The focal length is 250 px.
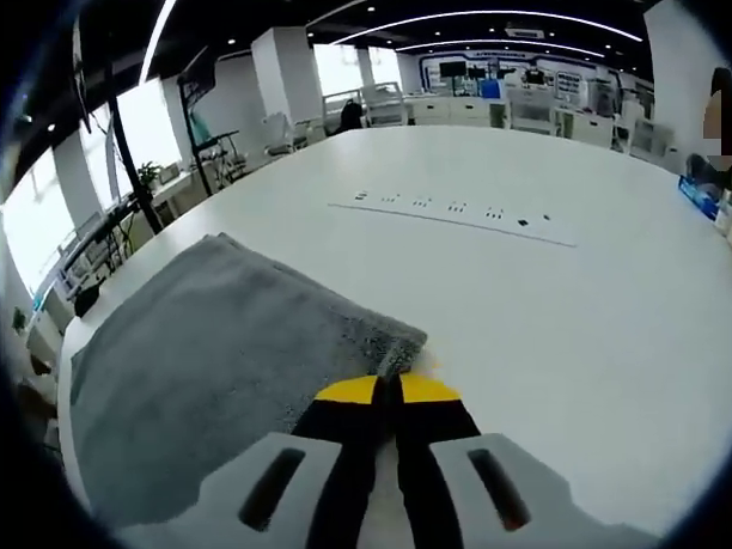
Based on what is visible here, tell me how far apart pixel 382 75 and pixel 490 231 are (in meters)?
6.739

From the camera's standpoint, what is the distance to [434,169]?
1.183 ft

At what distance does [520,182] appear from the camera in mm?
283

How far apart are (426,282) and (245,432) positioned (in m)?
0.154

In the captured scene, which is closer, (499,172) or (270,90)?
(499,172)

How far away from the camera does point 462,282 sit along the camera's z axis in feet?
0.566

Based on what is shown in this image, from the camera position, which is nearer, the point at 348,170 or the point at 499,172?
the point at 499,172

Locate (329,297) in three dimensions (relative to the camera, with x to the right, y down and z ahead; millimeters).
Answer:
(-24, 15, 168)

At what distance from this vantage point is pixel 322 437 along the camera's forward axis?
0.066 metres

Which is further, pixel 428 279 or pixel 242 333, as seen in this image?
pixel 428 279

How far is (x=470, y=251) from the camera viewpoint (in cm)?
19.6

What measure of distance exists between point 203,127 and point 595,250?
1949mm

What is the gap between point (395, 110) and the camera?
7.294ft

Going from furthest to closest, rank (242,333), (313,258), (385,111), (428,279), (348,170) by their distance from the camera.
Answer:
(385,111), (348,170), (313,258), (428,279), (242,333)

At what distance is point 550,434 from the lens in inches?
3.14

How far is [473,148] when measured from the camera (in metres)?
0.433

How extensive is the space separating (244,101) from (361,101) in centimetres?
292.0

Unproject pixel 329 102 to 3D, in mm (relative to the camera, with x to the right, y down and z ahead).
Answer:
(-453, -1992, 2435)

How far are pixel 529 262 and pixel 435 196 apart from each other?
0.148 metres

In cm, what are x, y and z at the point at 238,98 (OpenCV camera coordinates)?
(-243.4, -320.9, 342.2)

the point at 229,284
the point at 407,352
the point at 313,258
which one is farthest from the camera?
the point at 313,258

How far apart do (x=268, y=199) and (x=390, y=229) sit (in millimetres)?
263

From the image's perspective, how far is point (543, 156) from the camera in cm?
36.3
